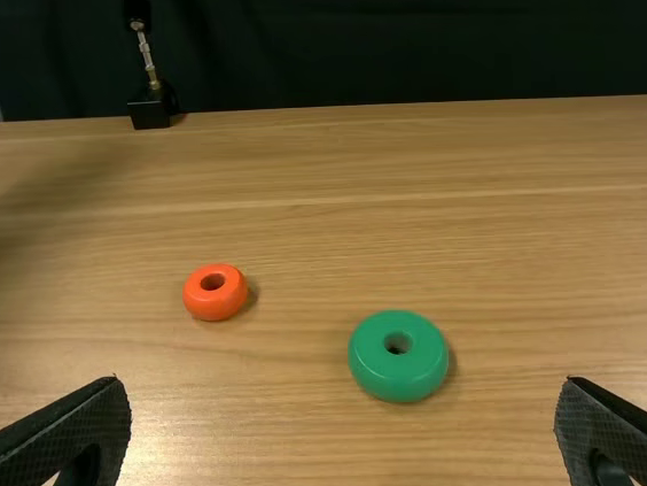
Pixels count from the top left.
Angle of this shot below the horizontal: 38 deg
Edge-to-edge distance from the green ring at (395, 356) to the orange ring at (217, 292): 8.2 cm
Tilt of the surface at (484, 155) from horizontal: 0 deg
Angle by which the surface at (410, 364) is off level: 2 deg
